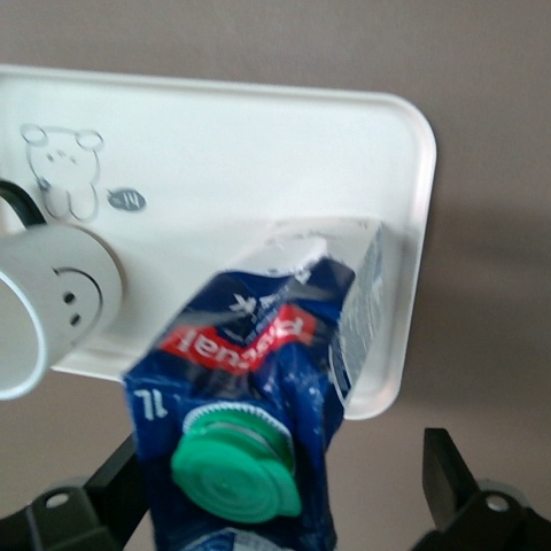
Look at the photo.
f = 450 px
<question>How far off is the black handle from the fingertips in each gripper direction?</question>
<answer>left by 194mm, up by 99mm and forward by 140mm</answer>
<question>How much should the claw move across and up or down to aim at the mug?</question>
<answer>left by 151mm and up by 44mm</answer>
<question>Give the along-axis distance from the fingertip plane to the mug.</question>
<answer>92mm</answer>
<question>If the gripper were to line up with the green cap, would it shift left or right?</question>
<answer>left</answer>
